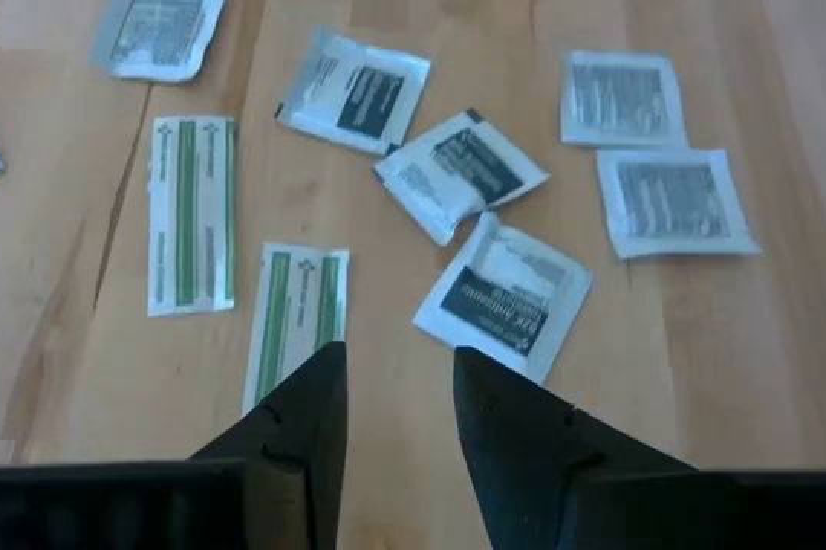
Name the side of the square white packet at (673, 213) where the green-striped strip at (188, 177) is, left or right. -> left
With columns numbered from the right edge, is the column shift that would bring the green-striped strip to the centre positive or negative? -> negative
